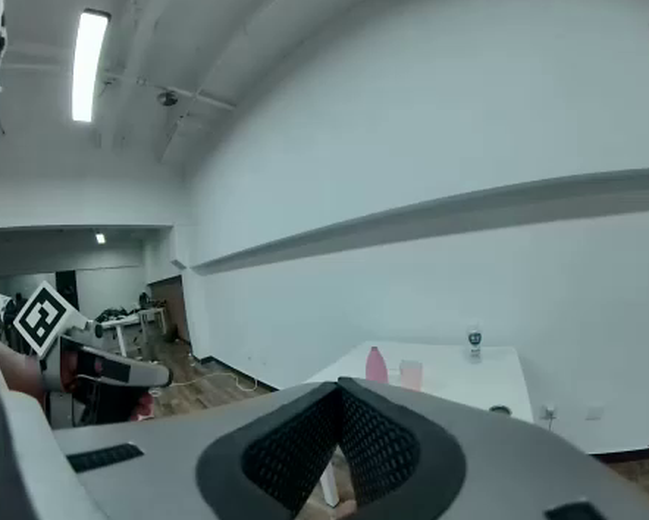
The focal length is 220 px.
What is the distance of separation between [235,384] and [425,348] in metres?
2.376

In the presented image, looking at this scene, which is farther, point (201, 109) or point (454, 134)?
point (201, 109)

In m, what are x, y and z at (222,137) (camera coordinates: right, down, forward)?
(-1.254, -1.506, 2.455)

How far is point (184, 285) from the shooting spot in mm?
3424

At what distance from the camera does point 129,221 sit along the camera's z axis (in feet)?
8.829

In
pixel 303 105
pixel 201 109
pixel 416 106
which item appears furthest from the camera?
pixel 201 109

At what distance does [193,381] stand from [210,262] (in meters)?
1.604

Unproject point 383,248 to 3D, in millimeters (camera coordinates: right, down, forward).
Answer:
(352, -67, 1295)

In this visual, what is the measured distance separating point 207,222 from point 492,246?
2.931m

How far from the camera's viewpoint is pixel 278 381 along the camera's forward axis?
2.080 metres

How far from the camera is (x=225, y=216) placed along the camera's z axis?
2344 millimetres

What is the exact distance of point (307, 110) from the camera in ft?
4.883

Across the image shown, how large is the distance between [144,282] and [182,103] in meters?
4.639

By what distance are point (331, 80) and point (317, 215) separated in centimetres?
98.3

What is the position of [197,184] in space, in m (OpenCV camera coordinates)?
(-1.857, -1.114, 2.985)

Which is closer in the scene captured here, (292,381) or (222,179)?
(292,381)

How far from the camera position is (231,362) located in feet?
9.222

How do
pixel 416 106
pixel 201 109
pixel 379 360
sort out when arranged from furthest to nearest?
pixel 201 109 > pixel 416 106 > pixel 379 360

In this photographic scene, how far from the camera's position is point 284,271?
1.927 metres

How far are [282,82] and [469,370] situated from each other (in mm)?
2422

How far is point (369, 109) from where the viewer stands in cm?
116.1

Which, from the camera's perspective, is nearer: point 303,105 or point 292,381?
point 303,105

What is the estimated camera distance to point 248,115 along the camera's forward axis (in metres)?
2.053
